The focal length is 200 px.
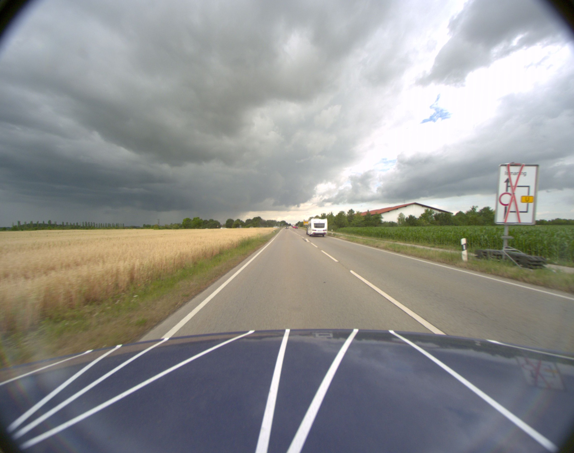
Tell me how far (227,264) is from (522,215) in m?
10.9

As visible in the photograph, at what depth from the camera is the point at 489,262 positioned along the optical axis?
21.5 ft

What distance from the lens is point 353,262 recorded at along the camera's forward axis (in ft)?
30.4

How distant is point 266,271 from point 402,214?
7343 centimetres

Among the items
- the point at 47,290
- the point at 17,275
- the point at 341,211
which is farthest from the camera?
the point at 341,211

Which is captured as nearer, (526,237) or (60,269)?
(60,269)

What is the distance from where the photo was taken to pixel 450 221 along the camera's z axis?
66.3 meters

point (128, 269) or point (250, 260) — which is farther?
point (250, 260)

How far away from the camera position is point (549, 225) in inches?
250

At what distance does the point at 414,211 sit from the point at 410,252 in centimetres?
7399

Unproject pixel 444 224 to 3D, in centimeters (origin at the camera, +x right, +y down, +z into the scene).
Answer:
(5199, -151, 6703)

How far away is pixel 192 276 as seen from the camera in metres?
6.60

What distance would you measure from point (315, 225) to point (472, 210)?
76204 millimetres

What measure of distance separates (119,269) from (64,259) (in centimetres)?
207

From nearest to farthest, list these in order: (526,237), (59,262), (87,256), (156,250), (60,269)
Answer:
(60,269) → (59,262) → (87,256) → (156,250) → (526,237)

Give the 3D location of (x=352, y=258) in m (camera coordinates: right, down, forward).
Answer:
(3.28, 1.53, 10.23)

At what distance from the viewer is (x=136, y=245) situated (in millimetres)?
9375

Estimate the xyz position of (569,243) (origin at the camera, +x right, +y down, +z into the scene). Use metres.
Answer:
(14.22, 0.73, 10.19)

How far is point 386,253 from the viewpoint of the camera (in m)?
12.5

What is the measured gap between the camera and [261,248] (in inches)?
611

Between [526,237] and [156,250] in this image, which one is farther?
[526,237]

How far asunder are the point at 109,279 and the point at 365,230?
37.0m

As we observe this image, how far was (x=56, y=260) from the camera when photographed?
18.4ft
